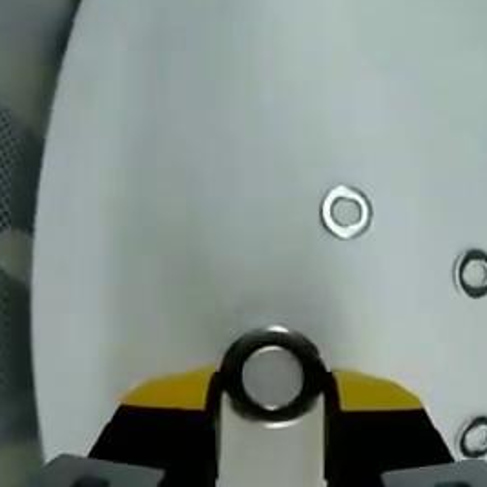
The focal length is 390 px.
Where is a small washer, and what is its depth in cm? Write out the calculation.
Position in the image: (340, 196)
Edges: (327, 194), (363, 230)
Size in the image = √((363 - 327)² + (230 - 194)²) = 51 px
True size ≈ 1.9 cm
Distance = focal length × true size / size in the image = 390 × 1.9 / 51 = 14.5 cm
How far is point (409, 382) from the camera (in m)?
0.122
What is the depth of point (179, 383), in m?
0.093
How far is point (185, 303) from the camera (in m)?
0.135
